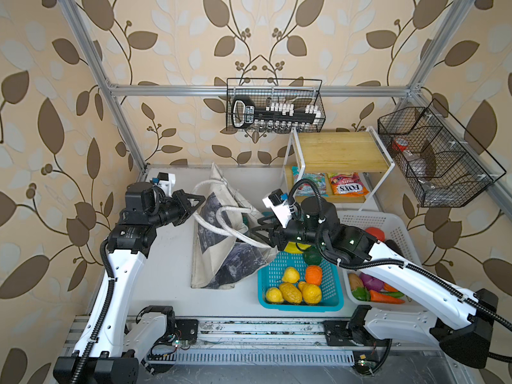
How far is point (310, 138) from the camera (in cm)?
87.4
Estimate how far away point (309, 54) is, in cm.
84.8
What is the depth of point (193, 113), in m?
1.027
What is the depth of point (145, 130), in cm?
109.7
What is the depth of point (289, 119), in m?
0.844
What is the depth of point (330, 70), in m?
0.885
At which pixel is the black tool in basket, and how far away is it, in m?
(244, 114), 0.854 m
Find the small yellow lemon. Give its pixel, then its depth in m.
(274, 295), 0.781 m
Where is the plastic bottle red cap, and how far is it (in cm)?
(415, 162), 71.5 cm
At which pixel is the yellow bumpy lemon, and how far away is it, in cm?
(289, 292), 79.2 cm
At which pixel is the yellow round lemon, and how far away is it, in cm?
(312, 293), 77.5 cm
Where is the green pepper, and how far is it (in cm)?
(361, 293), 78.6 cm
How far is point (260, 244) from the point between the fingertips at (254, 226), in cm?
5.7
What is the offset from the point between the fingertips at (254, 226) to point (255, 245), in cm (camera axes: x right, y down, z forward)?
0.2, 5.7, 0.7
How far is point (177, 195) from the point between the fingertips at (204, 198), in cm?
10.8
